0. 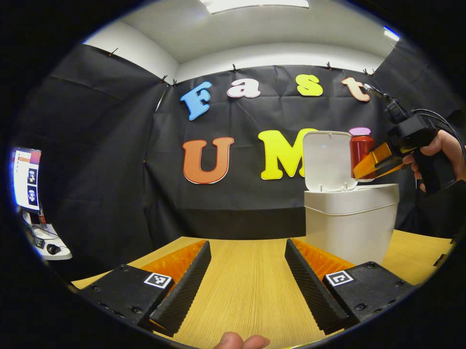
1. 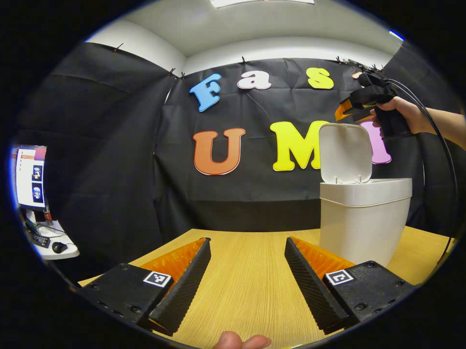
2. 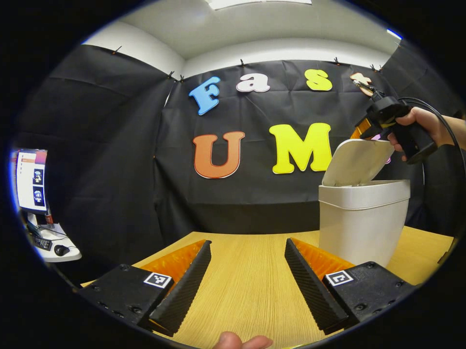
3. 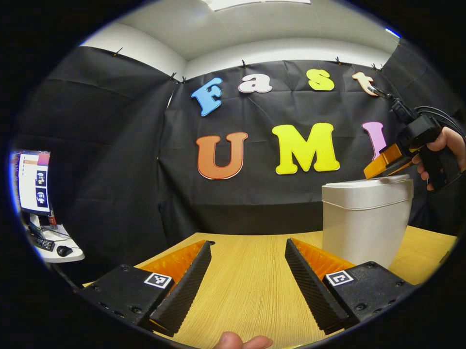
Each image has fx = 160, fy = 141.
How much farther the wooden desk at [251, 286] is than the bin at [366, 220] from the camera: 11.0 cm.
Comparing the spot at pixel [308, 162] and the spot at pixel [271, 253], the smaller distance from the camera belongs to the spot at pixel [271, 253].
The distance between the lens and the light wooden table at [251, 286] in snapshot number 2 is 29.8 cm.
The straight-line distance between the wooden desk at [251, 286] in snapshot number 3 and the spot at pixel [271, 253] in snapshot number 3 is 21.7 cm.
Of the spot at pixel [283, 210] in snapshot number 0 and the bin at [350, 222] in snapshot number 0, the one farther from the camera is the spot at pixel [283, 210] in snapshot number 0.
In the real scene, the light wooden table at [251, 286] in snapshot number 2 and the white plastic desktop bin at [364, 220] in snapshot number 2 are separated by 31.9 cm, point to point.
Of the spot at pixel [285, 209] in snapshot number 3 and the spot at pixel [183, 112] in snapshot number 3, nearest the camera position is the spot at pixel [285, 209] in snapshot number 3.
